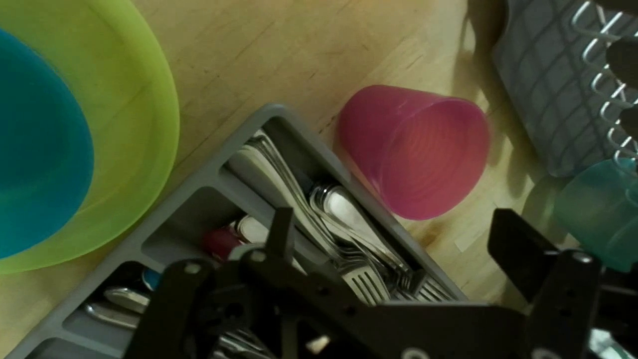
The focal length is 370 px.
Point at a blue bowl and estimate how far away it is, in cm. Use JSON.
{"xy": [45, 135], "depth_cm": 20.4}
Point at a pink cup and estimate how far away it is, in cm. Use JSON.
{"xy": [412, 140], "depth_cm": 22.8}
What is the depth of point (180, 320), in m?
0.09
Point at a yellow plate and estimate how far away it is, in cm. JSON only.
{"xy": [89, 35], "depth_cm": 19.3}
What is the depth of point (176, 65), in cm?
21.5
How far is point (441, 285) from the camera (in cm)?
34.3
